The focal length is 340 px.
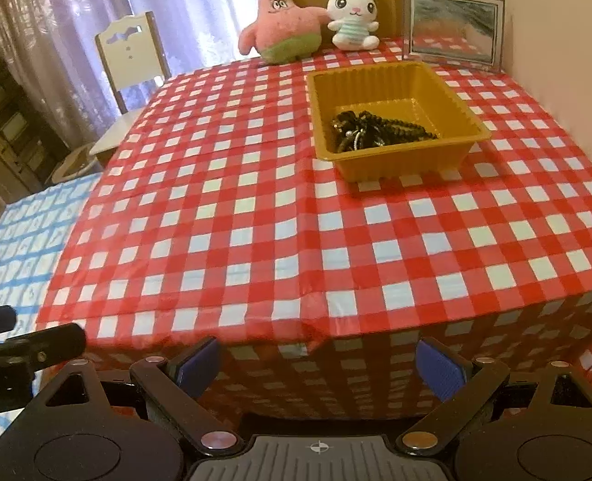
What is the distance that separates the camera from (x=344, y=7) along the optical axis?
0.681 meters

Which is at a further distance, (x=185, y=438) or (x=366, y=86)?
(x=366, y=86)

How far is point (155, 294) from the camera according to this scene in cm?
38.0

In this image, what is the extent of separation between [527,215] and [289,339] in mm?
314

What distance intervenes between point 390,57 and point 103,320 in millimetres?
775

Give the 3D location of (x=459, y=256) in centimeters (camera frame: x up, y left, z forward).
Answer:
(-1.6, -17.0, 33.3)

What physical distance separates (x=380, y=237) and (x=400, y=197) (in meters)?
0.069

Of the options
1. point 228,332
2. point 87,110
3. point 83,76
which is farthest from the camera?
point 87,110

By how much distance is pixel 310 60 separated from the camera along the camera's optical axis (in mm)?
761

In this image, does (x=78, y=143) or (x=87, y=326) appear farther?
(x=78, y=143)

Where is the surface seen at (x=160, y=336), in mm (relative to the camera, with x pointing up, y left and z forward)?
(-100, 147, 341)

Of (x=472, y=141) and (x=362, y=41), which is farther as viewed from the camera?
(x=362, y=41)

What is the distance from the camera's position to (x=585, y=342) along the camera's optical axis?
14.08 inches

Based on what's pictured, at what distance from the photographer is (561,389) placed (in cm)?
6.5

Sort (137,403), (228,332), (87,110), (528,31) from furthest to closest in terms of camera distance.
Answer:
(87,110) > (528,31) > (228,332) > (137,403)

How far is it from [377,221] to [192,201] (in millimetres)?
261

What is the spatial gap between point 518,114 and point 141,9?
1777mm

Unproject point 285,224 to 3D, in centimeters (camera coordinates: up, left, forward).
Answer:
(1.9, 1.2, 41.5)

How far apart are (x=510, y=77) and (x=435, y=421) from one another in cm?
78.0

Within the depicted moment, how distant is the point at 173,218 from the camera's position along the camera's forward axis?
46.2cm

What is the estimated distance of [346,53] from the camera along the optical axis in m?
0.760

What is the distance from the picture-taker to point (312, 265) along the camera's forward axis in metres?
0.363

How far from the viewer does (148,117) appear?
722 millimetres
